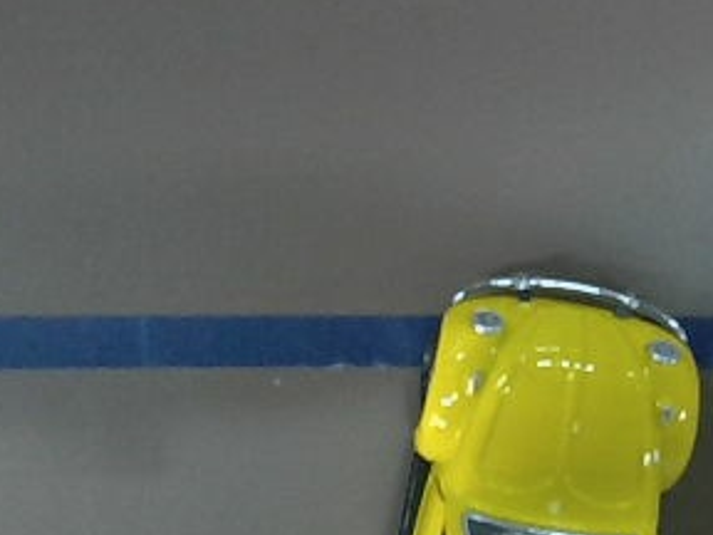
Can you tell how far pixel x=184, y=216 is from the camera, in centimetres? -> ~21.0 centimetres
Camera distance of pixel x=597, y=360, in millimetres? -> ~191 millimetres
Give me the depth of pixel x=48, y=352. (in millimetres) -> ~214 millimetres
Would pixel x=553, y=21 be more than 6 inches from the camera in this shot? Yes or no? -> yes
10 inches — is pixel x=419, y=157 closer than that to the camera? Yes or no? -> yes
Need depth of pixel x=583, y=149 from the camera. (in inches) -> ~8.2 inches
